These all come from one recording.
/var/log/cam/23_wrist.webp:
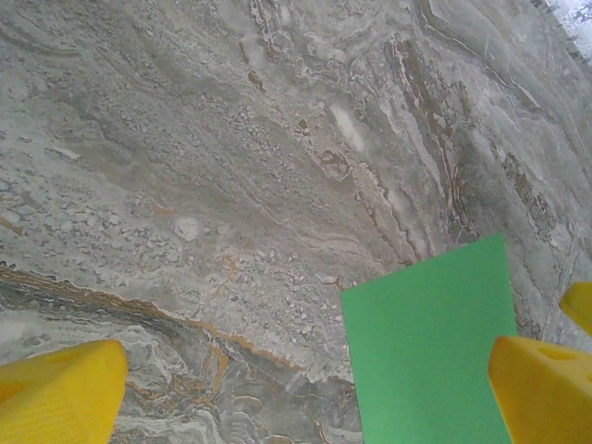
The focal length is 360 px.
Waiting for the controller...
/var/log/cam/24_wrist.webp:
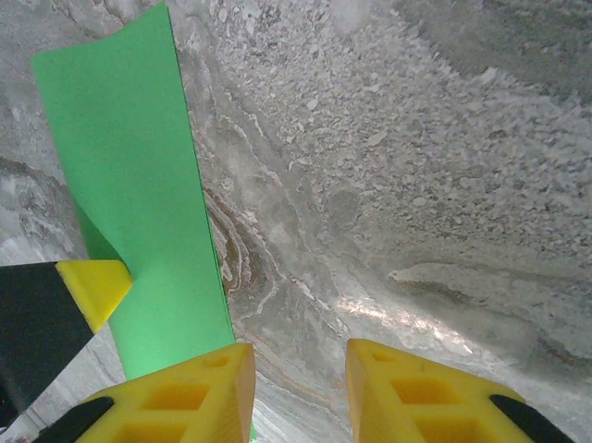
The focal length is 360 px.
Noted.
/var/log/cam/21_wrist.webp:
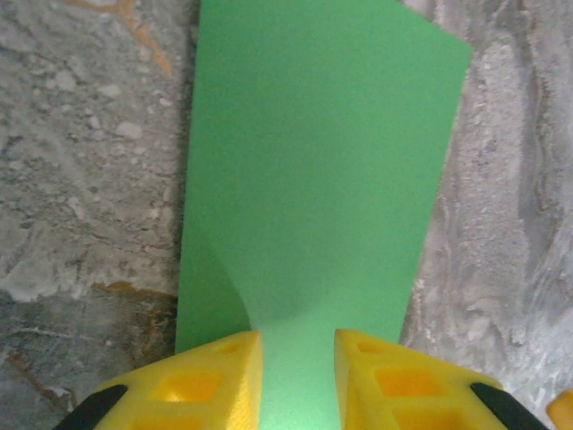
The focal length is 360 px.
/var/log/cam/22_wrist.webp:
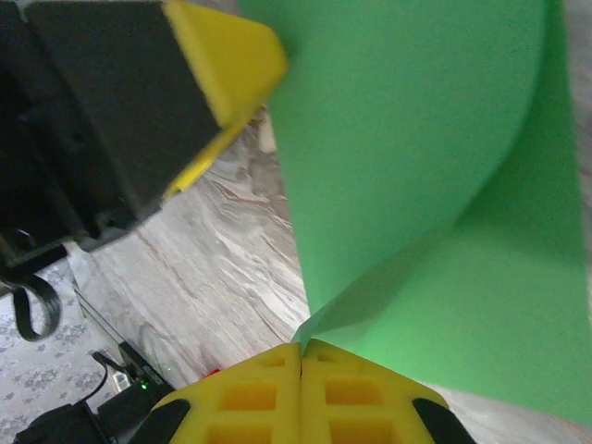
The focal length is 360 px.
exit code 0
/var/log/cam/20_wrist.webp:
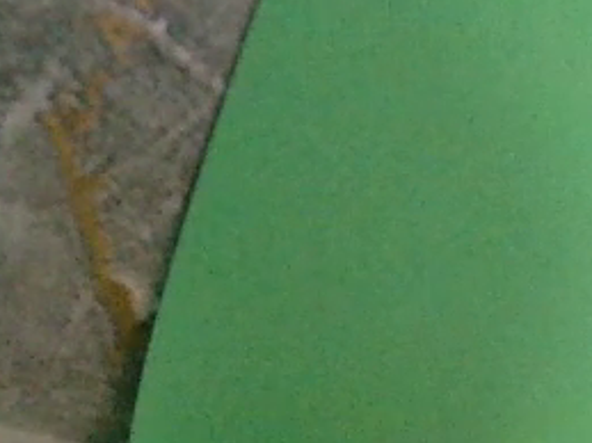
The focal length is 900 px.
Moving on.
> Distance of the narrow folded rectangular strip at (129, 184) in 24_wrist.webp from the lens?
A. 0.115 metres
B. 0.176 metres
B. 0.176 metres
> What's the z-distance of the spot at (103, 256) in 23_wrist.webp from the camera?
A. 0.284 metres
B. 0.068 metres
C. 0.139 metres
C. 0.139 metres
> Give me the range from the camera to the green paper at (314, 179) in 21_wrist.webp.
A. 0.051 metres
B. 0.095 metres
B. 0.095 metres
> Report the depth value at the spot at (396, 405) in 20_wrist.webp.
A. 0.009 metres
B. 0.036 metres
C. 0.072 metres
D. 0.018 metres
C. 0.072 metres
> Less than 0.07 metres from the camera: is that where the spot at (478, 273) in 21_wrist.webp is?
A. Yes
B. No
B. No
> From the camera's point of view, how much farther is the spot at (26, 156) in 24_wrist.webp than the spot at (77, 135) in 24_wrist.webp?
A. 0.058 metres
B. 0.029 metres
A. 0.058 metres
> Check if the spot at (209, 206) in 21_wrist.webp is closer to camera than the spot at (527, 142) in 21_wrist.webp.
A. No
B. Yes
B. Yes
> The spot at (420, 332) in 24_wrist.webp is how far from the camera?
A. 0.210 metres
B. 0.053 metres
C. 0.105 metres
C. 0.105 metres
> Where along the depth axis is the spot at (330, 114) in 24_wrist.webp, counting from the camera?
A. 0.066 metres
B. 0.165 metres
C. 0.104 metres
C. 0.104 metres
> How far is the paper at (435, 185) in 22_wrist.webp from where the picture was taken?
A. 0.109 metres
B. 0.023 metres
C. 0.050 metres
A. 0.109 metres
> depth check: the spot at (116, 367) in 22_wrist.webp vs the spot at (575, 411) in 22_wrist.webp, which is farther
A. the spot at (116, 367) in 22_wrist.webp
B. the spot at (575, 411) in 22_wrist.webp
A. the spot at (116, 367) in 22_wrist.webp
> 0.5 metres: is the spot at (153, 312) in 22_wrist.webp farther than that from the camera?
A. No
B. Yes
A. No
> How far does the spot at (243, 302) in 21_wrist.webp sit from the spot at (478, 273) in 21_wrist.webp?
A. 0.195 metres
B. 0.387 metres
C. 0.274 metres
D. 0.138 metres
D. 0.138 metres
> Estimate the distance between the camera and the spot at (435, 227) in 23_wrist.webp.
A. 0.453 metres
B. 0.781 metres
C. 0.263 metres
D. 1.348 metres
C. 0.263 metres
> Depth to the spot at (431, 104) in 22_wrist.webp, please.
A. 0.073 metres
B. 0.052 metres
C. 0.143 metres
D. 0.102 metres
D. 0.102 metres
